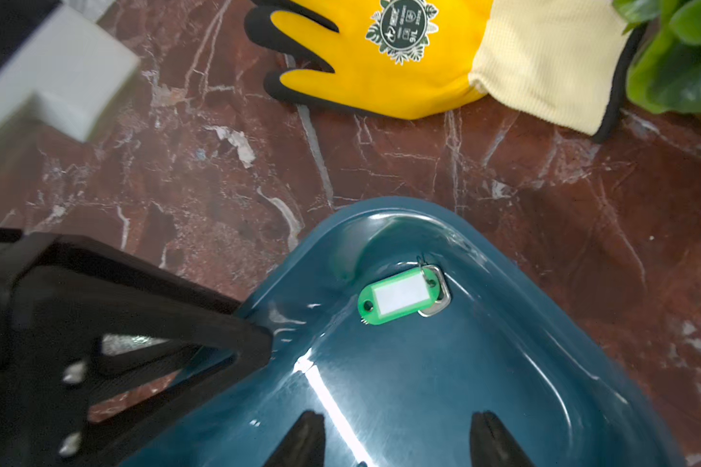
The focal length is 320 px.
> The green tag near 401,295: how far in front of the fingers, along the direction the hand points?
0.087 m
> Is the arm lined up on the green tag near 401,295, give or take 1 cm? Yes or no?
no
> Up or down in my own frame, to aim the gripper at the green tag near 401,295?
down
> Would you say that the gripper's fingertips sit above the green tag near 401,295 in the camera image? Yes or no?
no
